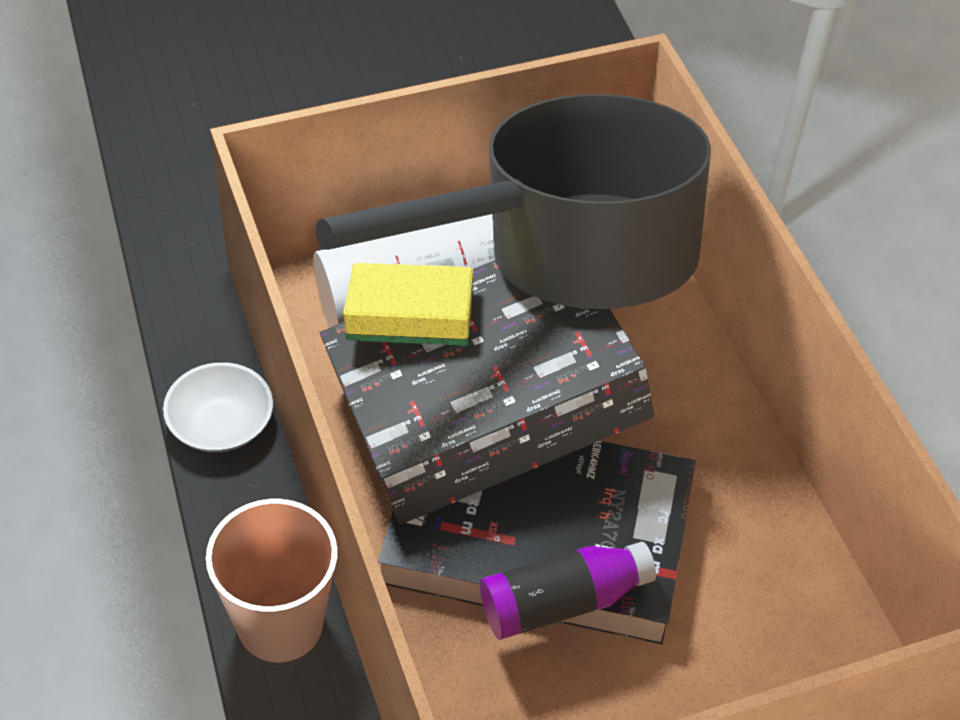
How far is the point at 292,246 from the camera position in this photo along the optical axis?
1.424 metres

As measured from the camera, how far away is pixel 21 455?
83.28 inches

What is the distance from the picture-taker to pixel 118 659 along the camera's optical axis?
6.363 feet

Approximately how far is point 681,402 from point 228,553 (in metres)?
0.413

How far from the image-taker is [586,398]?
3.945 feet

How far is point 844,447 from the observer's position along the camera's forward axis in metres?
1.231

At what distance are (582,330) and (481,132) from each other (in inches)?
9.76

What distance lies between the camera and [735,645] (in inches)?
47.76

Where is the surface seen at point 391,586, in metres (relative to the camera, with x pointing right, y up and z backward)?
(-0.068, -0.174, -1.233)

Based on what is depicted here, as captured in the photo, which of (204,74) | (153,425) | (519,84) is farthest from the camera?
(153,425)

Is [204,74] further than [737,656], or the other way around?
[204,74]

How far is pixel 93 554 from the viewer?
202.8 cm

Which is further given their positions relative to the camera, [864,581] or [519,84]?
[519,84]

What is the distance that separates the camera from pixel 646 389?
122.0 centimetres

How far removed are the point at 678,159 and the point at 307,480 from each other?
0.391 meters

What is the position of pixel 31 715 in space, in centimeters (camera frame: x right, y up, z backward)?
(-52.8, -41.9, -189.0)

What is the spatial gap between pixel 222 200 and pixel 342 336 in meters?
0.165
